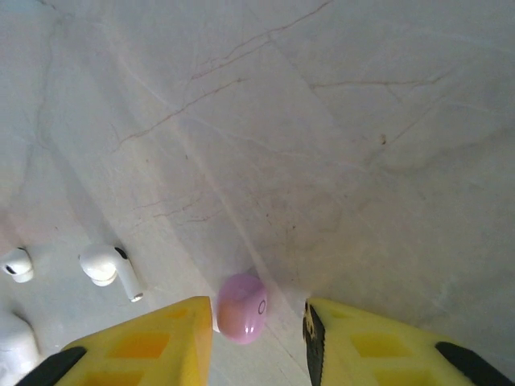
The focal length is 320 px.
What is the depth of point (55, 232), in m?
0.18
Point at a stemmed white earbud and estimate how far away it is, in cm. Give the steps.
Position in the image: (102, 261)
Endpoints: (81, 254), (137, 280)
Span in pixels = sqrt((137 - 81)**2 + (280 - 254)**2) = 62 px
Physical span ~ 2.7 cm
Distance from the camera = focal length * physical span / span in pixels = 320 * 2.7 / 62 = 13.9 cm
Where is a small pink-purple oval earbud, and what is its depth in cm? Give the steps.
Position in the image: (242, 297)
Endpoints: (237, 342), (245, 274)
Span in pixels = sqrt((245 - 237)**2 + (342 - 274)**2) = 68 px
Physical span ~ 2.1 cm
Distance from the camera = focal length * physical span / span in pixels = 320 * 2.1 / 68 = 9.9 cm
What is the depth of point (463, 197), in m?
0.06
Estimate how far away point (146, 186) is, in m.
0.12
